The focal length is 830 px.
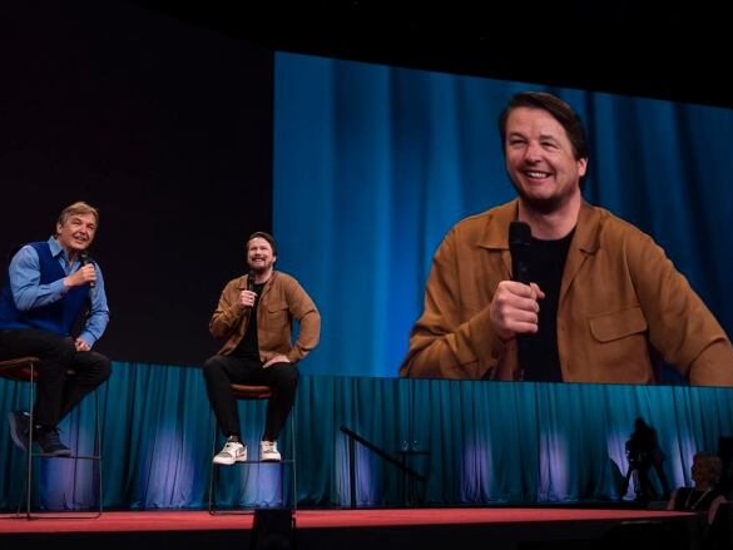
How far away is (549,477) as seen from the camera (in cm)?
795

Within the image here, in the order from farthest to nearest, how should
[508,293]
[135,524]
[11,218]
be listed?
1. [508,293]
2. [11,218]
3. [135,524]

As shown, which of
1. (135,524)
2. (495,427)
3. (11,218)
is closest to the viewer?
(135,524)

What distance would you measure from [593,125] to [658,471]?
3.08m

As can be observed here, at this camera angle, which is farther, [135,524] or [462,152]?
[462,152]

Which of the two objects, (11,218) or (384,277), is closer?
(11,218)

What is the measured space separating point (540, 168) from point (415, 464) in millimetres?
2870

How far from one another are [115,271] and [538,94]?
366 cm

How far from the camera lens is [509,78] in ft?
24.6

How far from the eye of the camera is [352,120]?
660 cm

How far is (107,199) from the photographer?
224 inches

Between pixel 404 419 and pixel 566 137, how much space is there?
2.86 metres

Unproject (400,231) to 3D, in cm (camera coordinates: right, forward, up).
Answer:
(26, 652, 34)

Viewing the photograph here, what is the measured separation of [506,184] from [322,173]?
1.48 meters

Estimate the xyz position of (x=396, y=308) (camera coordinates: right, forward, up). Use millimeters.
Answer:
(228, 6343, -257)

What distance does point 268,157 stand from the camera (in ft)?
21.1

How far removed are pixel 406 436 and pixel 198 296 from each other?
8.41ft

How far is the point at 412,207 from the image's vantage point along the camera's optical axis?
659cm

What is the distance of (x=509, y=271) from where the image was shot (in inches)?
252

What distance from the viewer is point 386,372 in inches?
244

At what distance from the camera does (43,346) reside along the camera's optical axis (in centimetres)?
334

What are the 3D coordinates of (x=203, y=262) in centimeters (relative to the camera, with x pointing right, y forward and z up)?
(-118, 605, 9)
